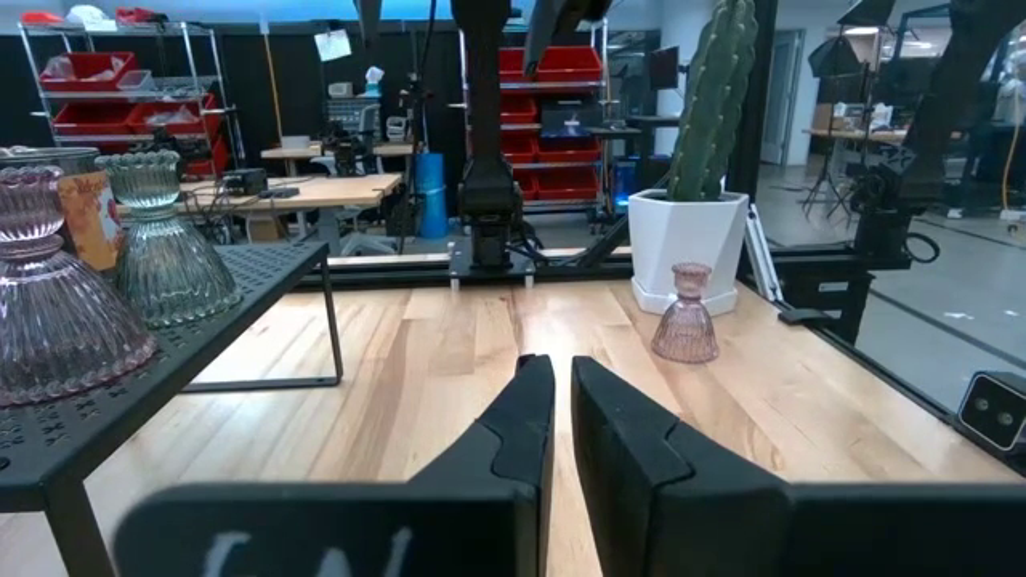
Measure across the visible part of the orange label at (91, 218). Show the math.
Actual span ≈ 5.3 cm
Opposite edges: (81, 175), (104, 268)
Span in the image = √((104 − 81)² + (268 − 175)²) = 96 px
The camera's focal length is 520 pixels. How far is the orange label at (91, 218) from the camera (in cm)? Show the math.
Depth = focal length × actual span ÷ span in the image = 520 × 5.3 ÷ 96 = 28.7 cm
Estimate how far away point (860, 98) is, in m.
3.738
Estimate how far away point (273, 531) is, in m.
0.035
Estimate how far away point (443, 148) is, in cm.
461.3
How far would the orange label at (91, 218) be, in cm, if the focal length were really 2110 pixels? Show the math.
Depth = focal length × actual span ÷ span in the image = 2110 × 5.3 ÷ 96 = 116.5 cm
